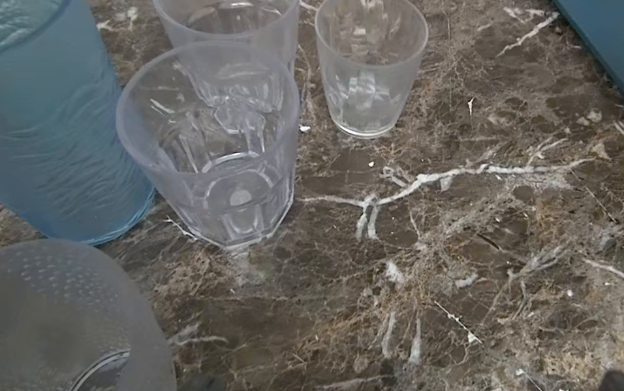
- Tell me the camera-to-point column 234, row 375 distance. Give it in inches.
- ~10.1 inches.
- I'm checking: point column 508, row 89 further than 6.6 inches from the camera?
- Yes.
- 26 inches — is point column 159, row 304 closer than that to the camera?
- Yes.
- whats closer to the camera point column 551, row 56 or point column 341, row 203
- Point column 341, row 203.
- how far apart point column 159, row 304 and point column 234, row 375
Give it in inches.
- ~2.3 inches.
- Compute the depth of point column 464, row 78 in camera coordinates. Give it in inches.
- ~13.9 inches.
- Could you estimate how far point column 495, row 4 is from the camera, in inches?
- ~16.0 inches.
